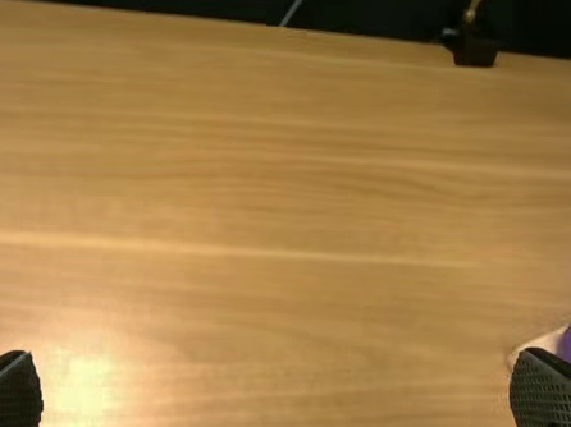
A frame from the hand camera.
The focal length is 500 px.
Operator: Can you tell how far the spot at (x=4, y=322) is from the camera? Give it in meters.
Robot: 0.272m
Operator: Please compare the spot at (x=219, y=160) and the spot at (x=99, y=384) and say which is nearer to the camera.
Robot: the spot at (x=99, y=384)
Operator: quick q: the spot at (x=332, y=178) farther from cam than the spot at (x=469, y=404)? Yes or no?
Robot: yes
Operator: Depth reading at the spot at (x=45, y=376)? Give it in meters.
Robot: 0.255m
Operator: Estimate the true distance between the spot at (x=99, y=384) and the spot at (x=4, y=322). Give it in meters.
Robot: 0.068m
Operator: Along the viewing direction, how far away is the spot at (x=433, y=391)? Give it in meters.
Robot: 0.282m
Operator: Between the spot at (x=219, y=160) and the spot at (x=469, y=404), how far is it? Give it in meters.
Robot: 0.245m
